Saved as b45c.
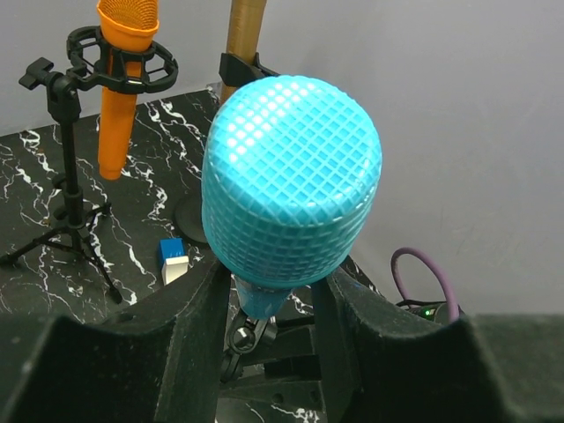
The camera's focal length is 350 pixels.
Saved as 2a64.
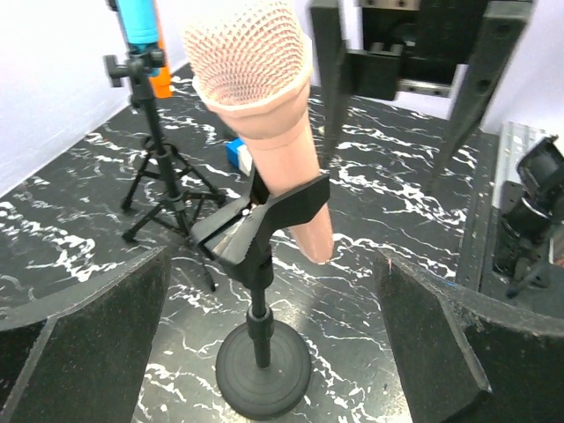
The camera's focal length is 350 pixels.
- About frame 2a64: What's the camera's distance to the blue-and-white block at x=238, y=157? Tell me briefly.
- About 0.597 metres from the camera.
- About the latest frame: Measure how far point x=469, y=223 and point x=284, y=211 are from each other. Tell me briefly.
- roughly 0.456 metres
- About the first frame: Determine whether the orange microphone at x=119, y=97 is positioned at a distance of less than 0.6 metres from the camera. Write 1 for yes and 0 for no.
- 1
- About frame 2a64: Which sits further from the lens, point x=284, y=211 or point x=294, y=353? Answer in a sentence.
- Point x=294, y=353 is farther.
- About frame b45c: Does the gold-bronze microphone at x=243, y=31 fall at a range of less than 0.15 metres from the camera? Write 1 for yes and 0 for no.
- 0
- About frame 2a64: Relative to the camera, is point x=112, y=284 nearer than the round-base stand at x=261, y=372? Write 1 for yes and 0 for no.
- 1
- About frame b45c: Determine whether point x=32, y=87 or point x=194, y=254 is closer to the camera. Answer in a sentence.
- The closer one is point x=32, y=87.
